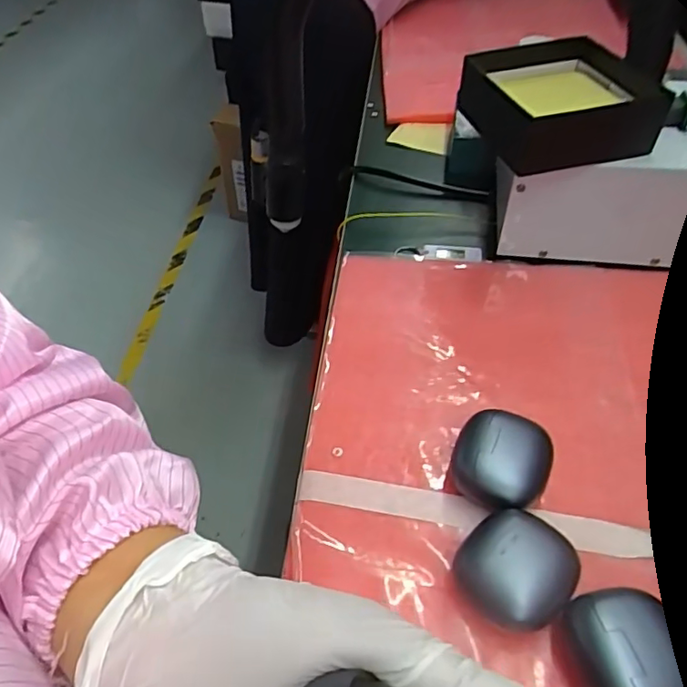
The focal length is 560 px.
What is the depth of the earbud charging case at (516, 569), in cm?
27.4
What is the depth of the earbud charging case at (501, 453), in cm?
31.6
